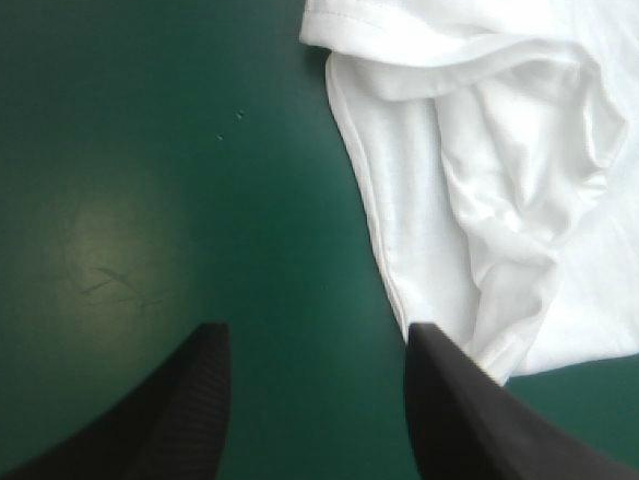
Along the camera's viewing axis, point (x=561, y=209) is 23 centimeters out.
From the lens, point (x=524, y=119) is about 24 centimeters away.
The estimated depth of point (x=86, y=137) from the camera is 25 centimeters.
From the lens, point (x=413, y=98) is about 24 centimeters away.
